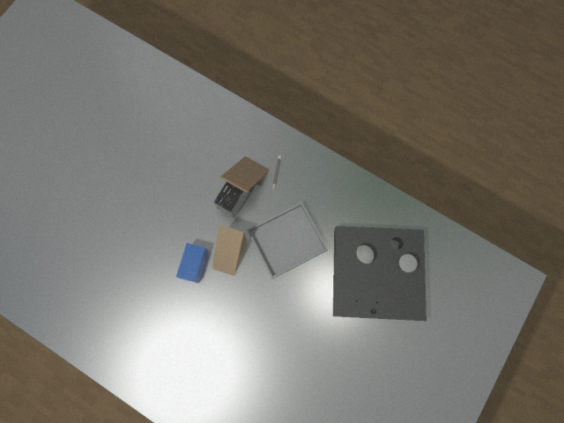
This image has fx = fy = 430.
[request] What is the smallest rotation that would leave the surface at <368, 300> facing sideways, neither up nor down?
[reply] ~90 degrees
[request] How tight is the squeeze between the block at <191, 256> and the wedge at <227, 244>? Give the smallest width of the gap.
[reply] ~0.02 m
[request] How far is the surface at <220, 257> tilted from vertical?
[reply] ~43 degrees
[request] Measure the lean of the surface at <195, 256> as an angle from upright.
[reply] ~90 degrees
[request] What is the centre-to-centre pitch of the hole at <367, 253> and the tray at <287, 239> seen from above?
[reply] ~0.19 m
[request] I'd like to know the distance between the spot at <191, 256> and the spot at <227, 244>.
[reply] ~0.09 m
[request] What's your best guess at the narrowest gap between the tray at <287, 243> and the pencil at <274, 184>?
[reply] ~0.06 m
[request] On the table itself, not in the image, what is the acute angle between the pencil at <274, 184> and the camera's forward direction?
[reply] ~9 degrees
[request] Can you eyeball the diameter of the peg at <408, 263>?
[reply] ~0.04 m
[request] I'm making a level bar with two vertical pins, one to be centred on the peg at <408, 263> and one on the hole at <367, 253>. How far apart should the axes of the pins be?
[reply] ~0.09 m
